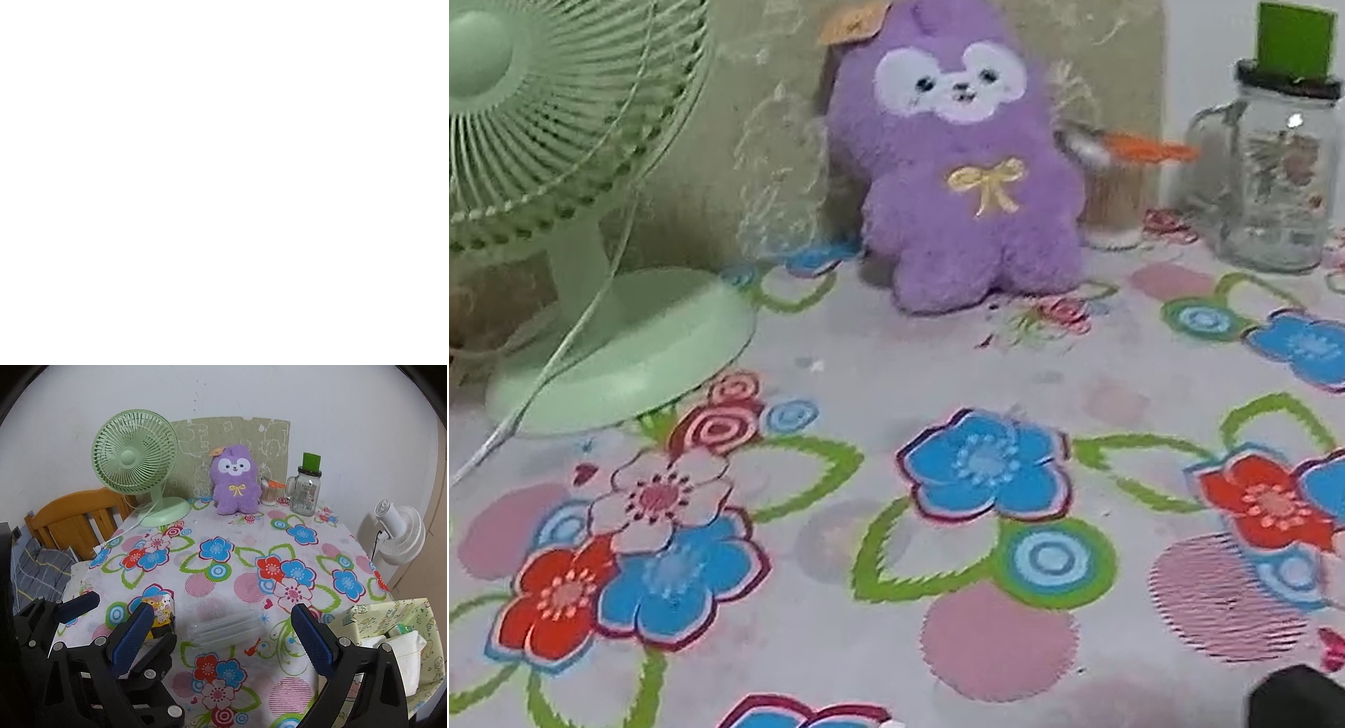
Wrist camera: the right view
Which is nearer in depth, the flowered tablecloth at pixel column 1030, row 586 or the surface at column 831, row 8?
The flowered tablecloth at pixel column 1030, row 586.

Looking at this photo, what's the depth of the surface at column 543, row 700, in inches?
Approx. 10.3 inches.

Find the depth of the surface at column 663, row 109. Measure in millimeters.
Approx. 356 millimeters.

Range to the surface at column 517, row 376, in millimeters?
Approx. 446 millimeters.

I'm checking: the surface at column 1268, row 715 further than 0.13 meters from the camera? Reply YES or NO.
NO.

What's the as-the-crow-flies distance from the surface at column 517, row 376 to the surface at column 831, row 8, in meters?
Approx. 0.315 meters.

